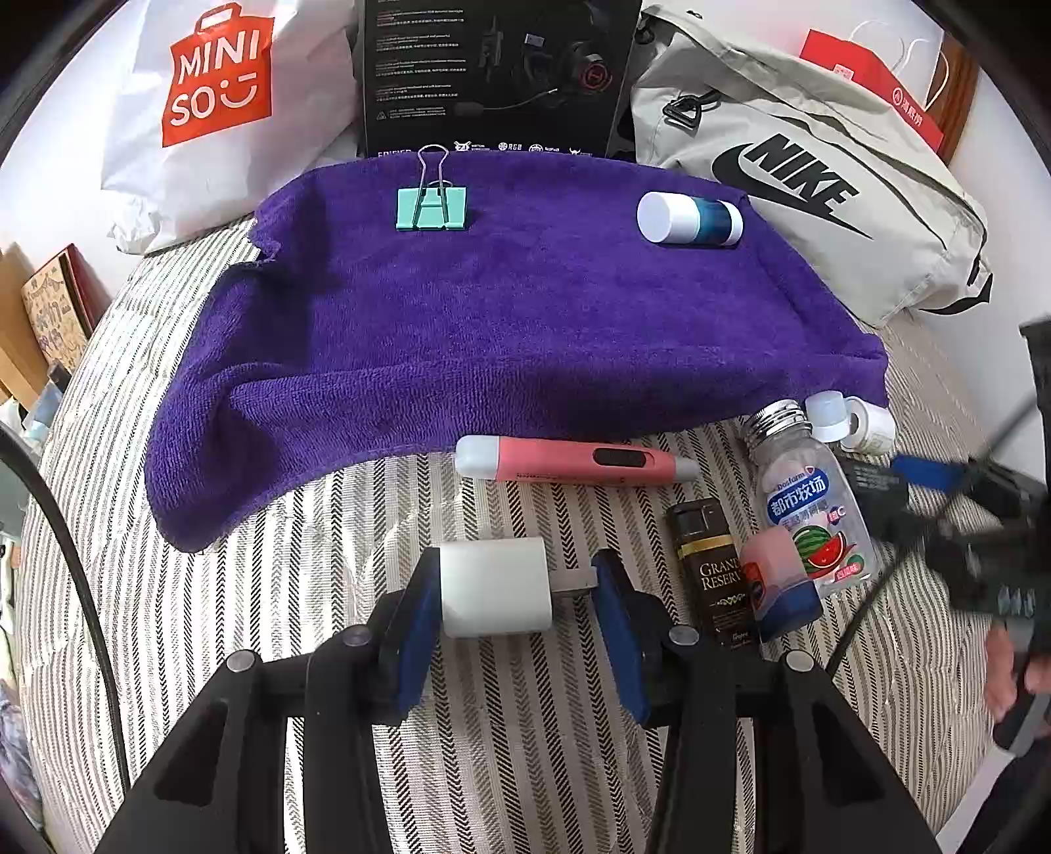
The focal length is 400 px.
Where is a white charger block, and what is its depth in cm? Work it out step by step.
Pixel: (494, 582)
Edges: (441, 590), (548, 584)
Size in pixels = √((548 − 441)² + (590 − 584)²) = 107 px
True size ≈ 2.8 cm
Depth = focal length × true size ÷ size in pixels = 400 × 2.8 ÷ 107 = 10.5 cm
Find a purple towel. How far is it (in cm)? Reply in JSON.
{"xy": [362, 339], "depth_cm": 16.4}
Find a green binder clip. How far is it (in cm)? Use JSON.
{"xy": [435, 205], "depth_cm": 20.3}
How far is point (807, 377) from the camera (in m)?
0.150
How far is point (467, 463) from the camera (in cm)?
13.1
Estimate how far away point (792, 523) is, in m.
0.126
